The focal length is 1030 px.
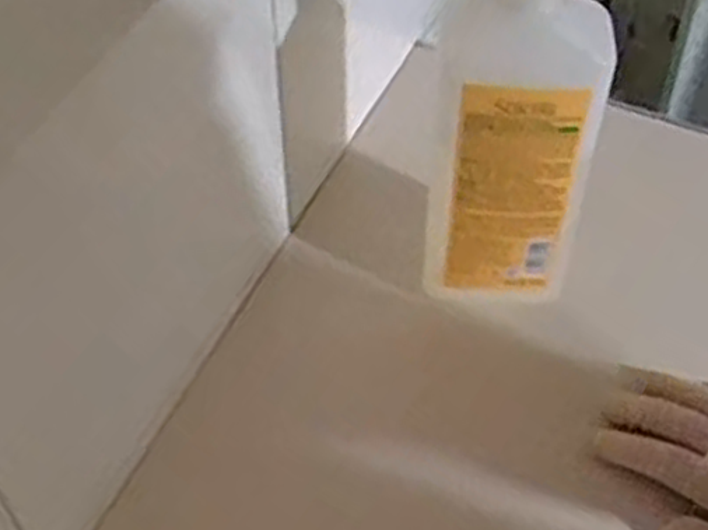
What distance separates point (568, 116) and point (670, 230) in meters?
0.33

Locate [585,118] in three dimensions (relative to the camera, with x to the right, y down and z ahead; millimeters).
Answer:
(113, -72, 494)

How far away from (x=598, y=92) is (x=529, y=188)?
0.07 meters

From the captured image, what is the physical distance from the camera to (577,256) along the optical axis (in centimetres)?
85.4

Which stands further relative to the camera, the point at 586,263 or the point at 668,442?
the point at 586,263

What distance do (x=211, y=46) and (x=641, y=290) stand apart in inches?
19.76

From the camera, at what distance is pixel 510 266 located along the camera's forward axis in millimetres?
587

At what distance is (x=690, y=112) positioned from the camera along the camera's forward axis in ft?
3.50

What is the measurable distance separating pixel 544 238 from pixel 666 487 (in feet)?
0.49

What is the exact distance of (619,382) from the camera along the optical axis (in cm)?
57.6

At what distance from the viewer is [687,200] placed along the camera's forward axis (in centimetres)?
75.7

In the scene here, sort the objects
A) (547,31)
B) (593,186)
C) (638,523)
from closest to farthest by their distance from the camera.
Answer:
(547,31) < (638,523) < (593,186)

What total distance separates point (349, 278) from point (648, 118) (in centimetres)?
26.9

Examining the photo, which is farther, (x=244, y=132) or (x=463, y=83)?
(x=244, y=132)

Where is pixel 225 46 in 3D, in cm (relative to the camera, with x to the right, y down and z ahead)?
(-6.0, -10.3, 49.0)

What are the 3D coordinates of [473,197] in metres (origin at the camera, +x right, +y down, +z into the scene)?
(0.064, -0.036, 0.549)

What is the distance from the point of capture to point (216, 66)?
48.8cm

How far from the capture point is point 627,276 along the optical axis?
847mm

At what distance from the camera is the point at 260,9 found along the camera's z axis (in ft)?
1.68

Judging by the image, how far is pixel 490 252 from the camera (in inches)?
22.78

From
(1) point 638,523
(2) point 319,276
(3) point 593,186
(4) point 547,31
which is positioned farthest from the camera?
(3) point 593,186

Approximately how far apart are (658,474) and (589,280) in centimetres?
34.7

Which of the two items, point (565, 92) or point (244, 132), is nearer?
point (565, 92)
